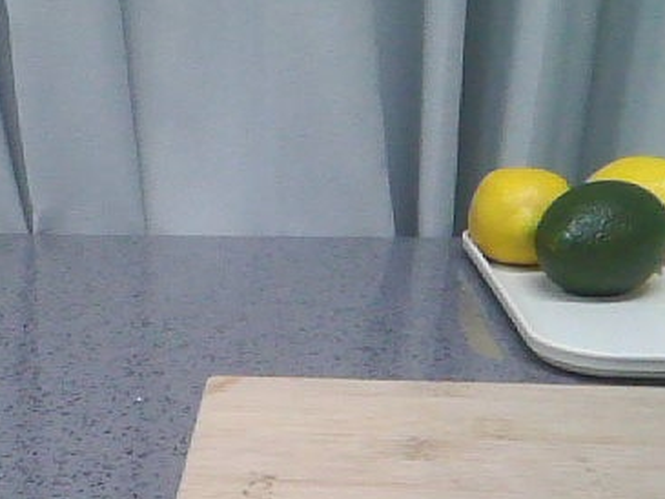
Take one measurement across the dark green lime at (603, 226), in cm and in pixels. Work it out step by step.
Physical size ≈ 6.5 cm
Opposite edges: (603, 181), (603, 295)
Apparent size = 295 - 181 = 114 px
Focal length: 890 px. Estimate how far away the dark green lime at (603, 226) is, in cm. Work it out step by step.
Distance = focal length · physical size / apparent size = 890 · 6.5 / 114 = 50.7 cm
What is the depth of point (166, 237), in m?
0.69
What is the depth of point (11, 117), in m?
0.67
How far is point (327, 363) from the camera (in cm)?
44.0
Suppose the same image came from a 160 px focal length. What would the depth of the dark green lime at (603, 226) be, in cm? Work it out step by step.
Distance = focal length · physical size / apparent size = 160 · 6.5 / 114 = 9.1 cm
